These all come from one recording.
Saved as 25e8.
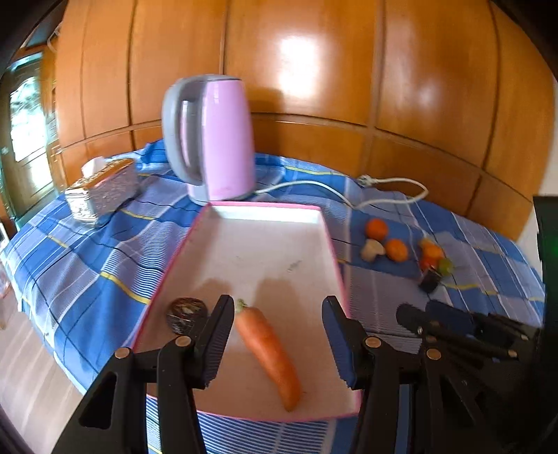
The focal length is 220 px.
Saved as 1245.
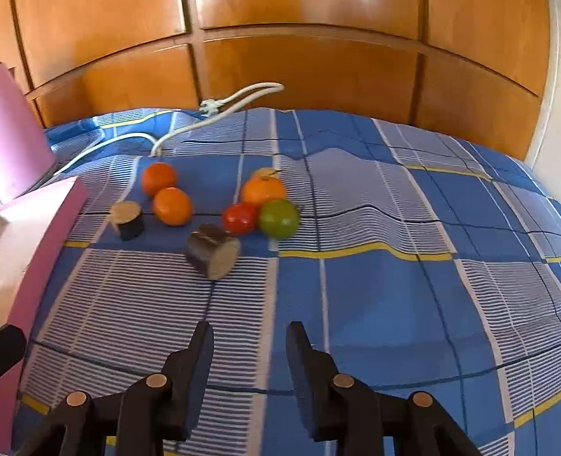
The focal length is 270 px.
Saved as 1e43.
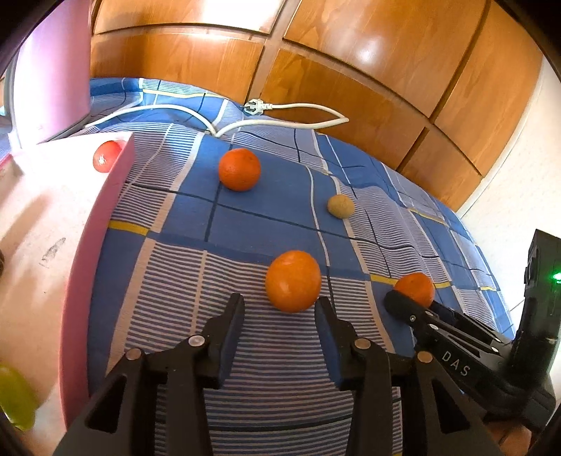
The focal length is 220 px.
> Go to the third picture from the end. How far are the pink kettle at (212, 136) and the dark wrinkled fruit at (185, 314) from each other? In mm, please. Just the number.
277
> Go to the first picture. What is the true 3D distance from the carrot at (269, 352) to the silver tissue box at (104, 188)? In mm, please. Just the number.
442
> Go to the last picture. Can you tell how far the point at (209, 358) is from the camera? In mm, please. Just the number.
68
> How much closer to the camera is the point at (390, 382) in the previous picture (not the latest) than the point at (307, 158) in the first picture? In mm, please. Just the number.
393
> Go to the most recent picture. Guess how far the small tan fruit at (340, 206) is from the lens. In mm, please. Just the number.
216
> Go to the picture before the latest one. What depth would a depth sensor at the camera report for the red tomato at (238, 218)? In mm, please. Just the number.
221
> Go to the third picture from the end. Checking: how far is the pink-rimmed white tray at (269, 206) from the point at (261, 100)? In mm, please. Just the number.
326
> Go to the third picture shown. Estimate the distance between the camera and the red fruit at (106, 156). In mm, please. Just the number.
126
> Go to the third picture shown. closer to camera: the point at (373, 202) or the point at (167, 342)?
point at (167, 342)
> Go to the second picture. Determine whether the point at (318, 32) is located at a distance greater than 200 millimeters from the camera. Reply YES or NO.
YES
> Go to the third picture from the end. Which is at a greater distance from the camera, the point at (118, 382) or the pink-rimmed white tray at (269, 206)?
pink-rimmed white tray at (269, 206)
